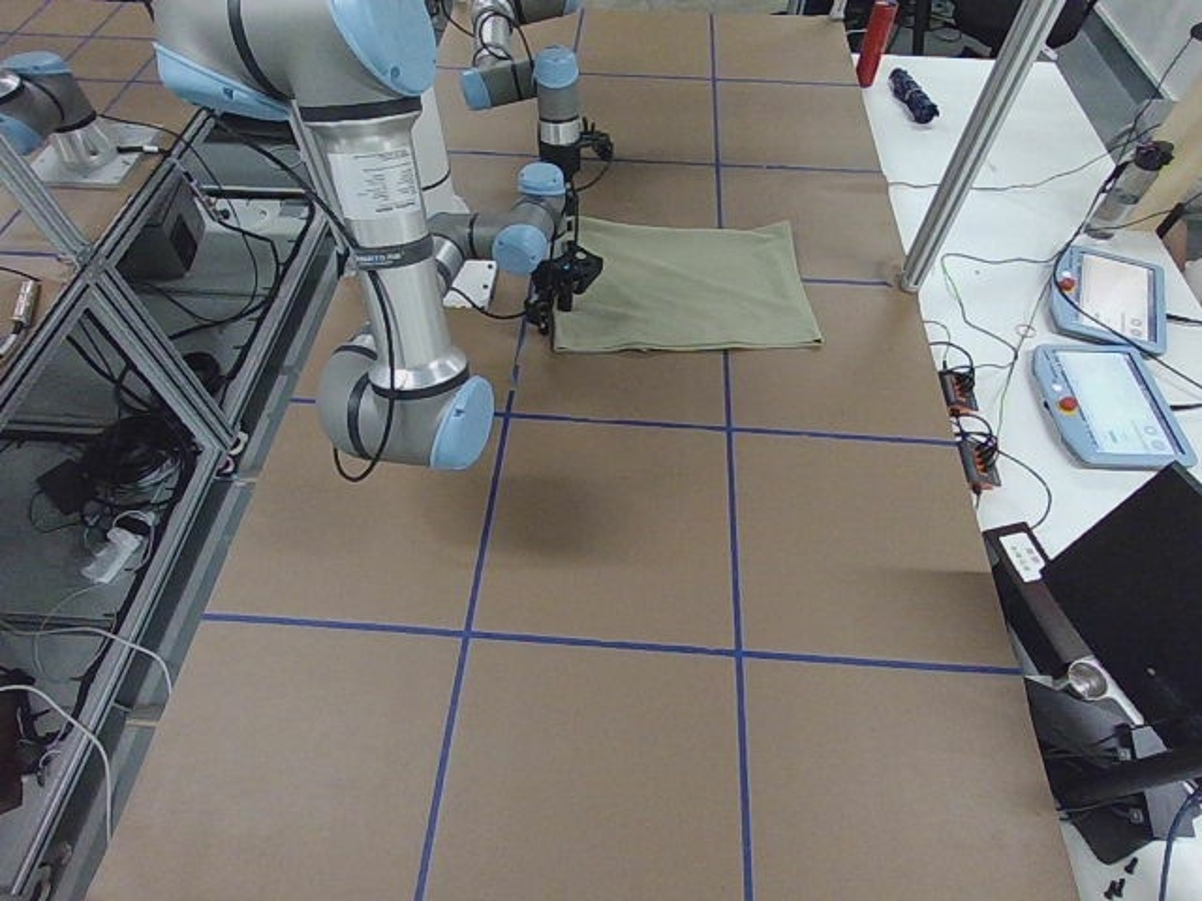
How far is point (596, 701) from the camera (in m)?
0.966
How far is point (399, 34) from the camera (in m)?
0.615
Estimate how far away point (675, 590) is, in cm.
105.8
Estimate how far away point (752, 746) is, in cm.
93.4
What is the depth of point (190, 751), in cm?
92.7
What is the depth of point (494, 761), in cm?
92.2
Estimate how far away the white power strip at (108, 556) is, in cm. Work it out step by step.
Opposite edges: (87, 579), (129, 533)
True size: about 16.9 cm
Size in the image = sqrt((129 - 87)^2 + (579 - 533)^2) = 62 px
Focal length: about 690 px
Distance = focal length * true size / size in the image = 690 * 16.9 / 62 = 188.1 cm
